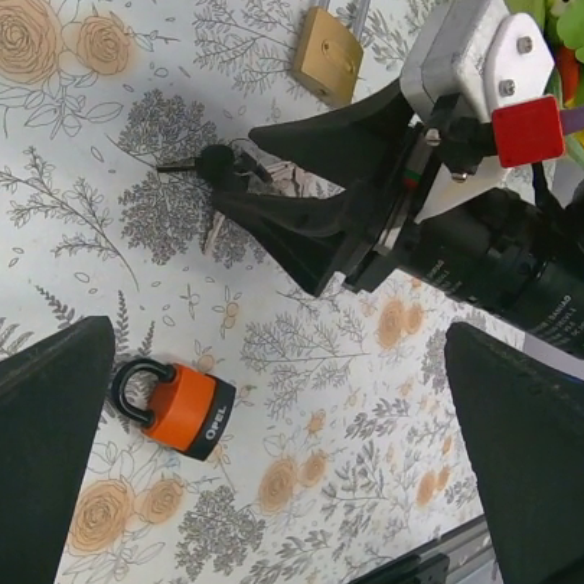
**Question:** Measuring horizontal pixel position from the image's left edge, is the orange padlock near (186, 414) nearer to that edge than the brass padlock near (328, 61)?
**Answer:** Yes

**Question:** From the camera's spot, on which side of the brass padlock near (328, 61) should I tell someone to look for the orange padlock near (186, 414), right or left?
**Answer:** Left

